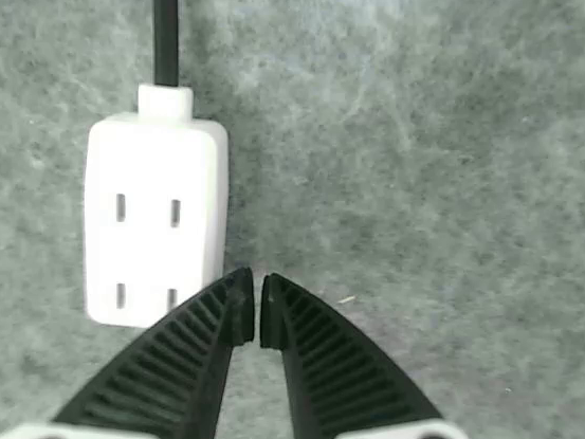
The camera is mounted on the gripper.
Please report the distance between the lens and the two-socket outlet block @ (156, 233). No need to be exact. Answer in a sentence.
In camera coordinates, the two-socket outlet block @ (156, 233) has a depth of 11 cm.
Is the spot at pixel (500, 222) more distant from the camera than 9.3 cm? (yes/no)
Yes.
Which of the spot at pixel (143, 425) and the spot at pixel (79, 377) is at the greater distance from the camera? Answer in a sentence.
In this photo, of the spot at pixel (143, 425) and the spot at pixel (79, 377), the more distant one is the spot at pixel (79, 377).
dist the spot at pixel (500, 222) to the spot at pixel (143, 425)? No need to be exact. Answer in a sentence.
The vector from the spot at pixel (500, 222) to the spot at pixel (143, 425) has a length of 10 cm.
